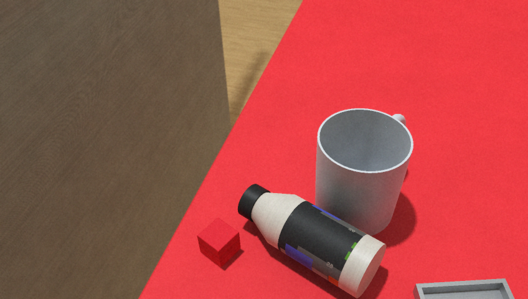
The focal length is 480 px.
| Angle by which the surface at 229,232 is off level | 0° |
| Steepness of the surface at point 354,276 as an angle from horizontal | 55° |
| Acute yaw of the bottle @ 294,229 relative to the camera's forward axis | 51° |
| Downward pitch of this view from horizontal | 44° |
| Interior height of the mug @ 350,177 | 78 millimeters |
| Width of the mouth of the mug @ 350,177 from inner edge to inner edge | 71 millimeters |
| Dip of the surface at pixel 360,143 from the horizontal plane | 88° |
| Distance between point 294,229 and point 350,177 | 58 millimeters |
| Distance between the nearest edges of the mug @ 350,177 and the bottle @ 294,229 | 6 millimeters |
